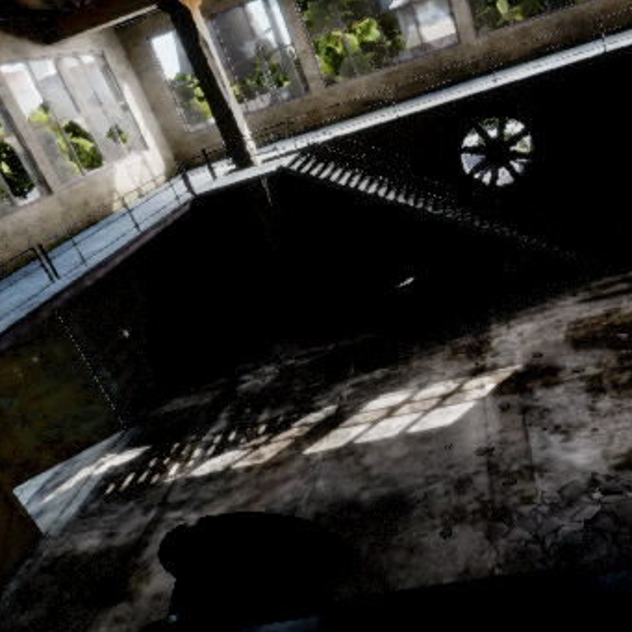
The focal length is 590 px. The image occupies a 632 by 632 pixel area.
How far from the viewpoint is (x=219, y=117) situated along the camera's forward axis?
1319cm

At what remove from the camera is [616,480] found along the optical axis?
7019mm

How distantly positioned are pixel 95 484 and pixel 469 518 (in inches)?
296

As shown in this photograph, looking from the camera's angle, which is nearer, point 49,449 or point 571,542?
point 571,542

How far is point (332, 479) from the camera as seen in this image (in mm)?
9412

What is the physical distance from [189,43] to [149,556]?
9773 millimetres

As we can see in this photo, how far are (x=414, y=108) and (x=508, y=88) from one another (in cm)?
222

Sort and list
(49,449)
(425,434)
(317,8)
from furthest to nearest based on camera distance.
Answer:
(317,8)
(49,449)
(425,434)

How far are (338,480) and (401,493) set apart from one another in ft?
3.86

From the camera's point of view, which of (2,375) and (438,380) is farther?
(2,375)

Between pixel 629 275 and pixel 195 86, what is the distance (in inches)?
2718

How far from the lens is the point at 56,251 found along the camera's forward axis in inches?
474

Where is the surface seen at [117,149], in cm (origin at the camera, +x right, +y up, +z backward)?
(-1801, 1563, -5693)

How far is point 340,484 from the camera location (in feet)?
30.3

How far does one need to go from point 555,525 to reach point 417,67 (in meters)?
11.7

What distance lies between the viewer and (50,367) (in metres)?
12.8

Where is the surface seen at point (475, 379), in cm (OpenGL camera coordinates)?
(281, -109, -1017)

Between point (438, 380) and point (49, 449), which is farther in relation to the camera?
point (49, 449)

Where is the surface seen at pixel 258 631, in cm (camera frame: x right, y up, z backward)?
(-43, -257, -525)

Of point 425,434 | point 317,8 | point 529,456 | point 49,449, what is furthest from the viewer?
point 317,8

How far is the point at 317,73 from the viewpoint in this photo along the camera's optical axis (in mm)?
15162

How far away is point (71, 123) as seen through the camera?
52.7 m

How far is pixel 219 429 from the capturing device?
12125 millimetres
